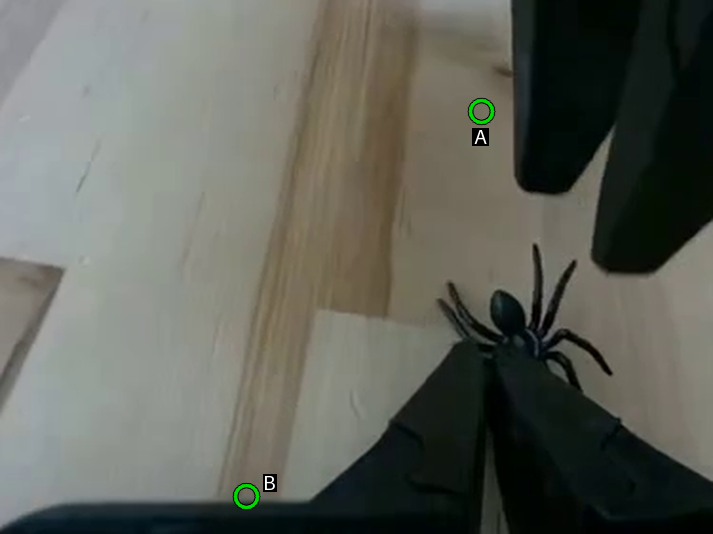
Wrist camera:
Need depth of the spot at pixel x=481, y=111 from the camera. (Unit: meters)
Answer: The distance from the camera to the spot at pixel x=481, y=111 comes out to 0.141 metres.
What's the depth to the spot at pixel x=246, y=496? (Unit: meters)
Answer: Relative to the camera, the spot at pixel x=246, y=496 sits at a depth of 0.096 metres.
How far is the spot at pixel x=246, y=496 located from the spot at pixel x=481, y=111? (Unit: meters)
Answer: The real-world distance between the spot at pixel x=246, y=496 and the spot at pixel x=481, y=111 is approximately 0.096 metres.
